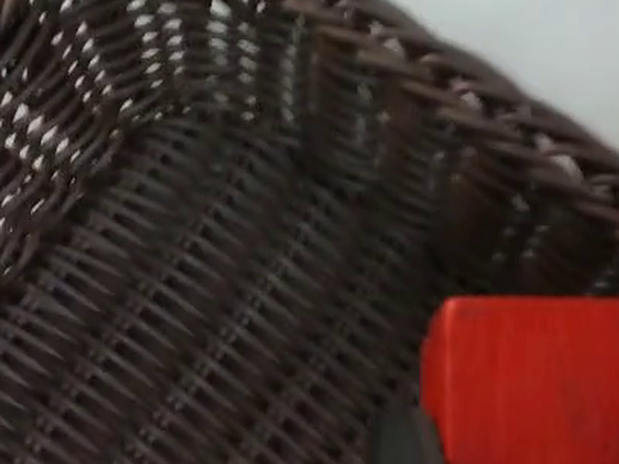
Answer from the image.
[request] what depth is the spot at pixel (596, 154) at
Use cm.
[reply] 20.3cm.
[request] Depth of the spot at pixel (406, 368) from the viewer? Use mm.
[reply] 246mm.
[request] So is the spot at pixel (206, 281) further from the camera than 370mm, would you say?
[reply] No.
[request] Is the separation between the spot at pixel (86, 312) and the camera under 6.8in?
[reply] No.
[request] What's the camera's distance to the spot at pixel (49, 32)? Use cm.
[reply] 23.1cm.
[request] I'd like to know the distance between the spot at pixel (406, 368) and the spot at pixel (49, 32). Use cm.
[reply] 12.6cm.
